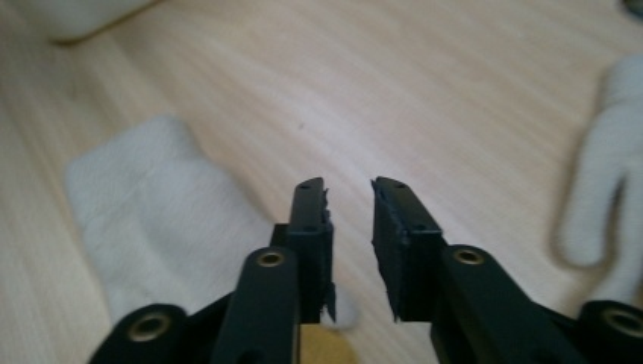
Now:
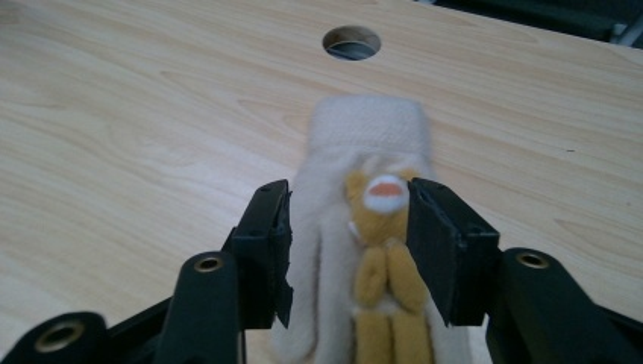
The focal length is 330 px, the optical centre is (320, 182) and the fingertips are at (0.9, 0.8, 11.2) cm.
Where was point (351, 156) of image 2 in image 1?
out of view
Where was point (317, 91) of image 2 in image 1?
[609, 50]
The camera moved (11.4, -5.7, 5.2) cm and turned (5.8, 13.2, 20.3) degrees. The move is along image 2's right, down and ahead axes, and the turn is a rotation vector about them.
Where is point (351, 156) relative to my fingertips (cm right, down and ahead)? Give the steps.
Same point in image 1: out of view, so can't triangulate
Estimated depth: about 19.1 cm
Right of the camera = (x - centre x) * depth / focal length = (351 - 320) * 19.1 / 330 = 1.8 cm
Down from the camera = (y - centre y) * depth / focal length = (156 - 182) * 19.1 / 330 = -1.5 cm
Offset = (right, down, depth) - fingertips = (1.8, -1.5, 19.1) - (0.9, 0.8, 11.2) = (0.9, -2.3, 7.9) cm
Would closing now pinch that exact spot? no
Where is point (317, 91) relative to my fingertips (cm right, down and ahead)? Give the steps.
Same point in image 1: (609, 50)
Lens distortion: small
With the camera's turn undone = (609, 50) rotated by (-5.8, -13.2, -20.3) degrees = (444, 38)
Parallax in x = 444 - 317 = 127 px
Pixels from centre = 444 - 320 = 124 px
Depth = (focal length * move right - pixels from centre * move ahead) / parallax = (330 * 11.4 - 124 * 5.2) / 127 = (3762 - 644.8) / 127 = 3117.2 / 127 = 24.5 cm
Right of the camera = (x - centre x) * depth / focal length = (317 - 320) * 24.5 / 330 = -0.2 cm
Down from the camera = (y - centre y) * depth / focal length = (91 - 182) * 24.5 / 330 = -6.8 cm
Offset = (right, down, depth) - fingertips = (-0.2, -6.8, 24.5) - (0.9, 0.8, 11.2) = (-1.1, -7.6, 13.3) cm
Would closing now pinch that exact spot? no
